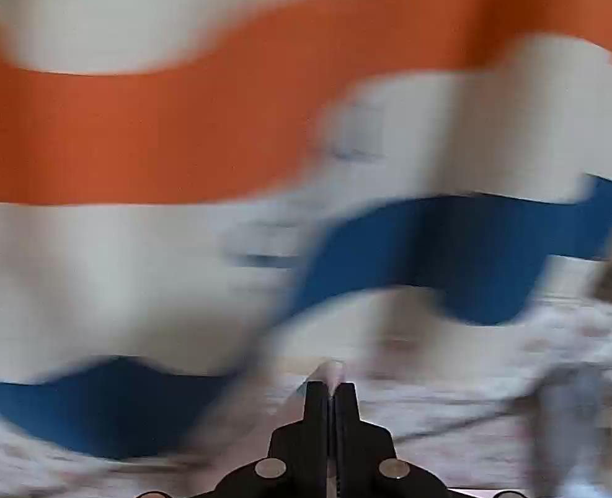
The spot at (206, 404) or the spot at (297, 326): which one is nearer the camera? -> The spot at (206, 404).
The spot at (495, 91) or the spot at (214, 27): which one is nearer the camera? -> The spot at (214, 27).
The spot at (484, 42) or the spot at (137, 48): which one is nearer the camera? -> The spot at (137, 48).
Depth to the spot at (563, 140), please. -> 13.8 cm.
